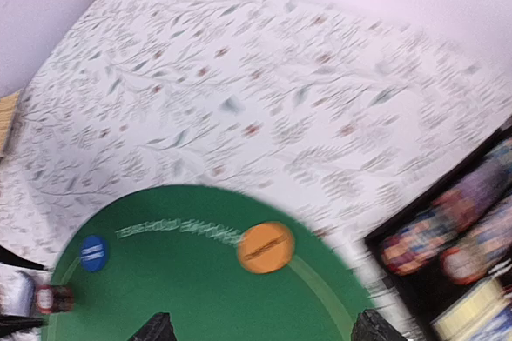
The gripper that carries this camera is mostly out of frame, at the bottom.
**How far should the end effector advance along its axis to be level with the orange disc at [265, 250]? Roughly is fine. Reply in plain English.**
Along where the gripper points, the separation between its tips and the orange disc at [265, 250] is 0.16 metres.

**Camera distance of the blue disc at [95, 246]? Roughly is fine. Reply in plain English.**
The blue disc at [95, 246] has a depth from the camera of 0.34 metres.

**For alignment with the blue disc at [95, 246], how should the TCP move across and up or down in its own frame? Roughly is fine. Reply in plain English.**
The alignment correction needed for the blue disc at [95, 246] in the gripper frame is 0.21 metres left and 0.14 metres down.

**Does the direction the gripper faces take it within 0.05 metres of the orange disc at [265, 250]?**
no

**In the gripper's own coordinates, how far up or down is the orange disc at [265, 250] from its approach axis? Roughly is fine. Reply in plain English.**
In the end effector's frame, the vertical correction needed to align with the orange disc at [265, 250] is 0.10 metres down.

